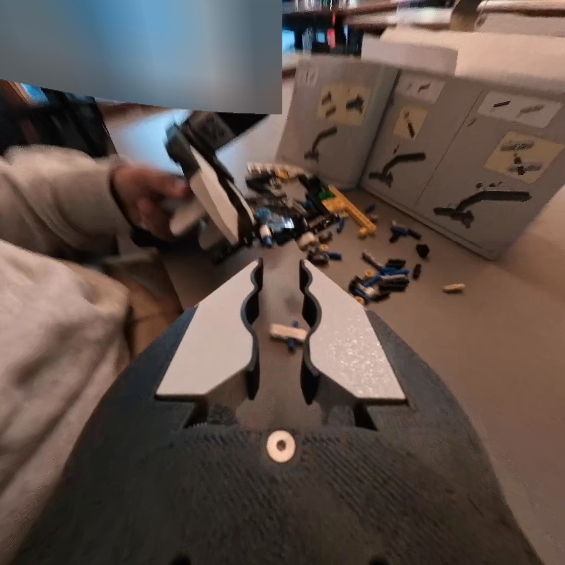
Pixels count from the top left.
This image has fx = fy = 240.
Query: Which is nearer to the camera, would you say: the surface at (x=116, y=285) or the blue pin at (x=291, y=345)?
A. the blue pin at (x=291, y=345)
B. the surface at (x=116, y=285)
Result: A
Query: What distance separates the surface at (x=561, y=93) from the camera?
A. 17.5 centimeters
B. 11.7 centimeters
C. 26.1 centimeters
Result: A
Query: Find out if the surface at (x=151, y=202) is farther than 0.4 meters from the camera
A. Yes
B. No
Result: B
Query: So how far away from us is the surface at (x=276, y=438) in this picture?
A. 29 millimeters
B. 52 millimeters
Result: B
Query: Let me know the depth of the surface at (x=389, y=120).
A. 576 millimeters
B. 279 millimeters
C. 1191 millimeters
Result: B
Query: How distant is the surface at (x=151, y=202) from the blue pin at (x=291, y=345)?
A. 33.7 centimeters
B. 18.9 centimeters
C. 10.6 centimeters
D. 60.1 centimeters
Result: B
